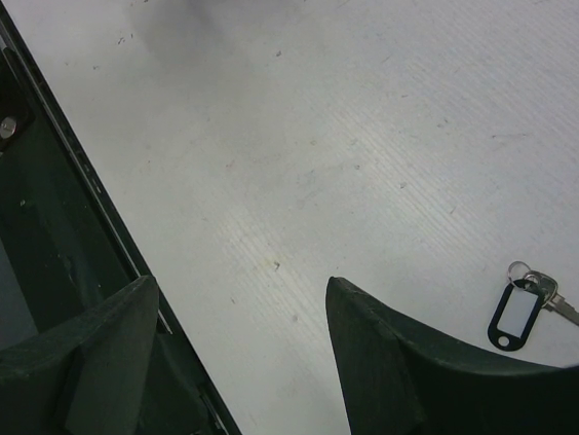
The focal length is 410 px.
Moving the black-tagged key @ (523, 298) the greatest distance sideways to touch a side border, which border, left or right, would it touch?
Left

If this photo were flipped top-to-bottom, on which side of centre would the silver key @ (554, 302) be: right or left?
Right

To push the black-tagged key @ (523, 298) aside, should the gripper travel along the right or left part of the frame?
Right

